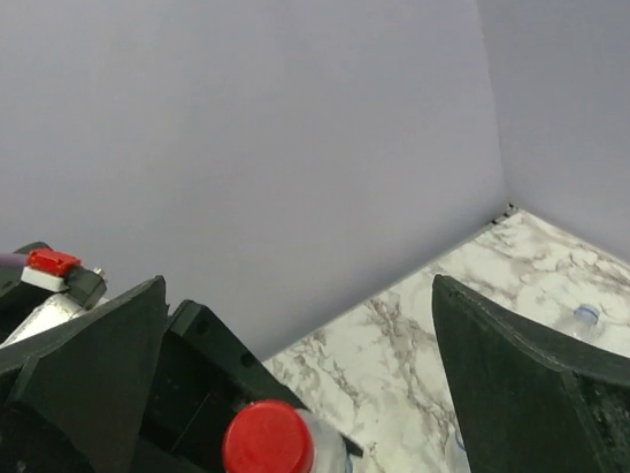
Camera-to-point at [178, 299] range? Close to 74.5 centimeters.
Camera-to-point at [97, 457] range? Close to 10.2 centimeters.
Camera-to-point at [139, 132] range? Close to 60.6 centimeters.
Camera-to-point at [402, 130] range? Close to 76.6 centimeters.
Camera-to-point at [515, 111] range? Close to 77.6 centimeters.
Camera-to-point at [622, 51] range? Close to 55.2 centimeters.
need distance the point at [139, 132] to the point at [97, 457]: Roughly 57.2 centimeters.
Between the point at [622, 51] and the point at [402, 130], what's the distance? Somewhere around 32.1 centimeters.
